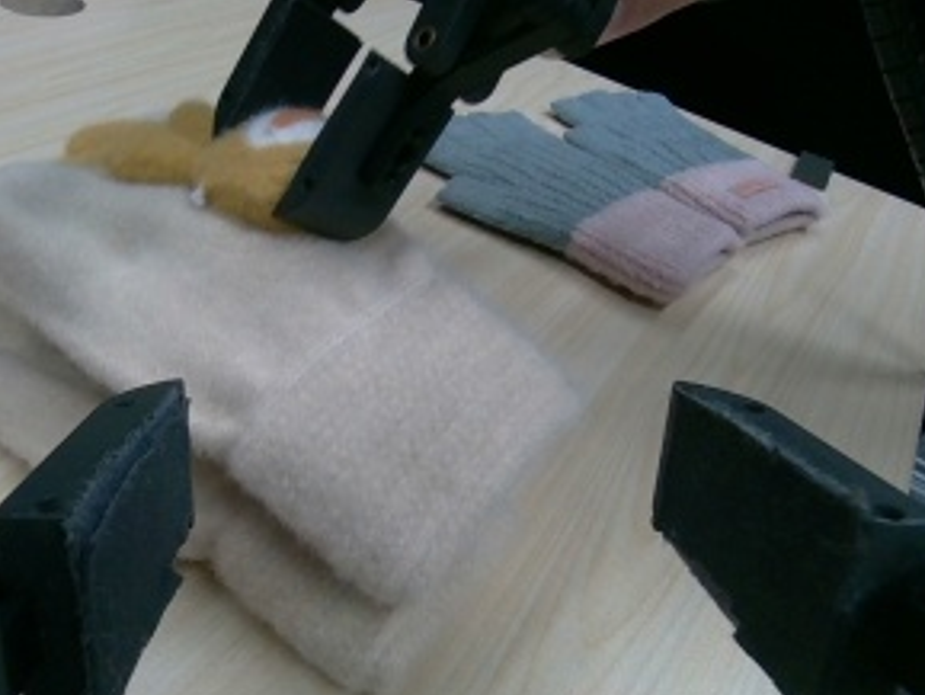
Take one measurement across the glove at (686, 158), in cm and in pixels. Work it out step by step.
Real size ≈ 15.2 cm
Edges: (574, 96), (806, 225)
Apparent size = √((806 - 574)² + (225 - 96)²) = 265 px
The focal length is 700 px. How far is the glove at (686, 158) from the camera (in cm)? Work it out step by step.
Depth = focal length · real size / apparent size = 700 · 15.2 / 265 = 40.2 cm
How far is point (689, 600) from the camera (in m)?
0.193
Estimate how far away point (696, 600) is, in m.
0.193
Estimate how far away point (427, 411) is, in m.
0.152
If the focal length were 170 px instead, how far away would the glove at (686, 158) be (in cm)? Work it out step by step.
Depth = focal length · real size / apparent size = 170 · 15.2 / 265 = 9.8 cm
